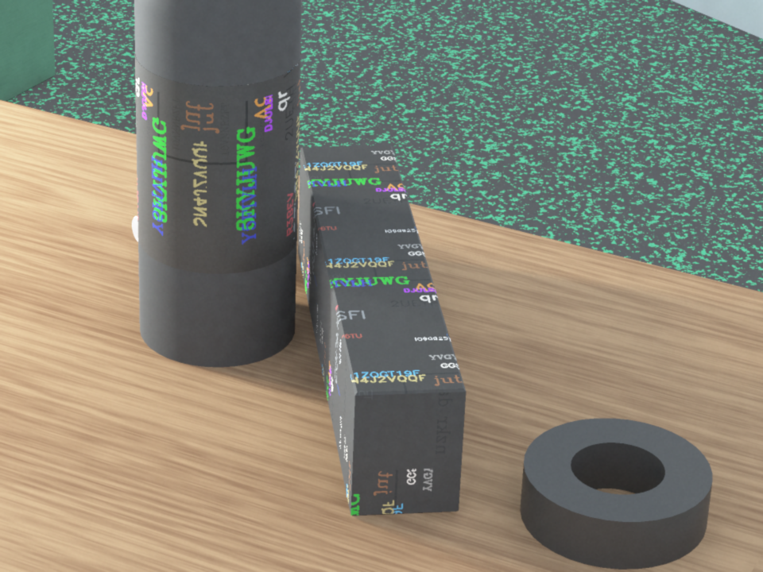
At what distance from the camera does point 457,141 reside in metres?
4.06

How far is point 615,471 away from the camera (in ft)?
2.63

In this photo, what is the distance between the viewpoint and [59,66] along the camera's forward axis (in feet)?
14.06

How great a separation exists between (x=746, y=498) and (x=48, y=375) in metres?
0.26

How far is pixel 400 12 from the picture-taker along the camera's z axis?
4578 mm

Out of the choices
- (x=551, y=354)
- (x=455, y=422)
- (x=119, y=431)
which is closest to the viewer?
(x=455, y=422)

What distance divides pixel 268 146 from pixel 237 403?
0.10 m

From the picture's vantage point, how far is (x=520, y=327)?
90.1cm

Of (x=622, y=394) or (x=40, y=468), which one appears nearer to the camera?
(x=40, y=468)

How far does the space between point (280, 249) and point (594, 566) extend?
17.8cm

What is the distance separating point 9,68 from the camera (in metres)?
4.11

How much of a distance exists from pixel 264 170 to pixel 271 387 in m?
0.08

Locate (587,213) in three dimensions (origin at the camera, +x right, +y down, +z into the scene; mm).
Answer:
(342, -121, 3831)

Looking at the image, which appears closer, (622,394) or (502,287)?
(622,394)

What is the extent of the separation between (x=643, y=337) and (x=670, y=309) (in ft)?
0.09

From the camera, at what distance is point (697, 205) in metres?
3.87

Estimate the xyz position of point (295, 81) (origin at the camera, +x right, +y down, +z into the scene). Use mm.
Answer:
(-31, -74, 832)

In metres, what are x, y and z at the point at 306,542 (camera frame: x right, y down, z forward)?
(-0.025, 0.085, 0.769)

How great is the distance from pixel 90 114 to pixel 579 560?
3.41m

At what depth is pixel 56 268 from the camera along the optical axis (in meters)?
0.93

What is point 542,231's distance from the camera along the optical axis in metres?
3.77

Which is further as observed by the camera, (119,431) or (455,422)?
(119,431)

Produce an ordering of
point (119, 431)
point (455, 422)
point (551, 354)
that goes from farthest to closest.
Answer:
point (551, 354)
point (119, 431)
point (455, 422)
